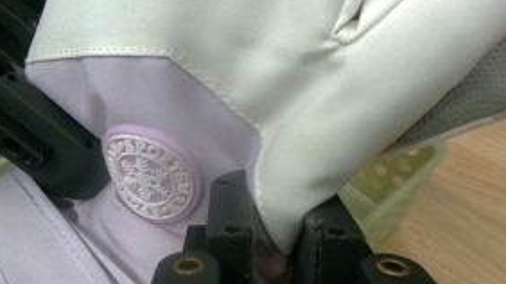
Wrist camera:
Is the round emblem more than 4 cm wide, edge to edge? (Y/N) N
What's the depth to the basket at (392, 177) (centimeters)? Tell me briefly. Somewhere near 27.1 cm.
How far into the scene is the round emblem, counting from the camera (centimeters)? Tell me briefly. Roughly 9.4 cm.
